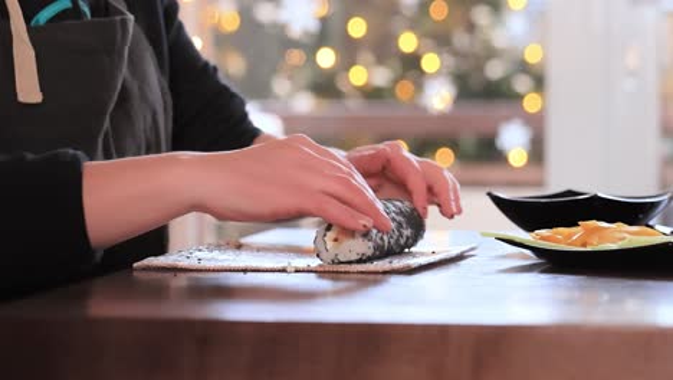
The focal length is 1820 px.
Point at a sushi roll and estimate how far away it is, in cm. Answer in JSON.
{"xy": [373, 238], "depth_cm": 167.8}
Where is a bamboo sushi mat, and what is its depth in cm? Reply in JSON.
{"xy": [289, 261], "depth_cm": 173.1}
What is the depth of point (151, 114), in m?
2.08
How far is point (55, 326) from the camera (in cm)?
139.1
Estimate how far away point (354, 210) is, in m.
1.61
